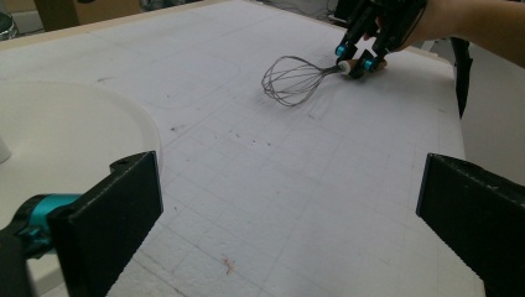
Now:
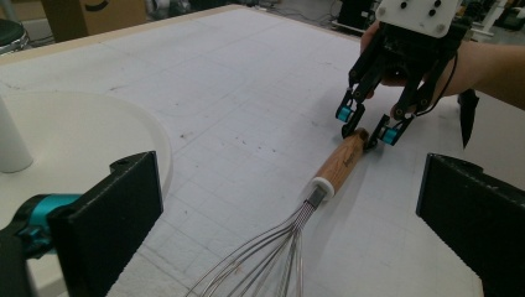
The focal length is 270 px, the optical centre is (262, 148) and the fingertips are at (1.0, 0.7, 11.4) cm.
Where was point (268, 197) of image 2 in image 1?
[262, 192]
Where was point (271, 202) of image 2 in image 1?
[266, 197]
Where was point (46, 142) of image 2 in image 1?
[27, 135]
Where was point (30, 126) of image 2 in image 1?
[10, 118]
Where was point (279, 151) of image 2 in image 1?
[274, 145]
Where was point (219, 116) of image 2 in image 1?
[212, 109]
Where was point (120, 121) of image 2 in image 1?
[108, 114]
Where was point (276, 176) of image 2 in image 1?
[271, 170]
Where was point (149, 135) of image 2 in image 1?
[138, 128]
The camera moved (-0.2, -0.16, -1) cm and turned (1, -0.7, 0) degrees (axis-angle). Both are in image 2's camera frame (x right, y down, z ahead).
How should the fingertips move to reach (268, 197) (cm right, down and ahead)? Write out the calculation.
Match in image 1: (262, 192)
Lens distortion: small
With the camera's turn undone = (262, 192) rotated by (-1, 0.7, 0) degrees = (265, 197)
Parallax in x = 265 - 268 = -3 px, too small to triangulate
Depth ≈ 21.7 cm
Right of the camera = (x - centre x) · depth / focal length = (268 - 262) · 21.7 / 270 = 0.5 cm
Down from the camera = (y - centre y) · depth / focal length = (197 - 148) · 21.7 / 270 = 3.9 cm
From the fingertips = (right, down, depth) - fingertips = (0.5, 3.9, 21.7) - (1.0, 0.7, 11.4) = (-0.5, 3.2, 10.3) cm
Is that point where the fingertips would close? no
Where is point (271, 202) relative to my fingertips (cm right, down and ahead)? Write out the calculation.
Match in image 1: (266, 197)
Lens distortion: small
With the camera's turn undone = (266, 197) rotated by (-1, 0.7, 0) degrees = (269, 202)
Parallax in x = 269 - 271 = -2 px, too small to triangulate
Depth ≈ 21.3 cm
Right of the camera = (x - centre x) · depth / focal length = (271 - 262) · 21.3 / 270 = 0.7 cm
Down from the camera = (y - centre y) · depth / focal length = (202 - 148) · 21.3 / 270 = 4.3 cm
From the fingertips = (right, down, depth) - fingertips = (0.7, 4.3, 21.3) - (1.0, 0.7, 11.4) = (-0.3, 3.6, 9.9) cm
Is that point where the fingertips would close? no
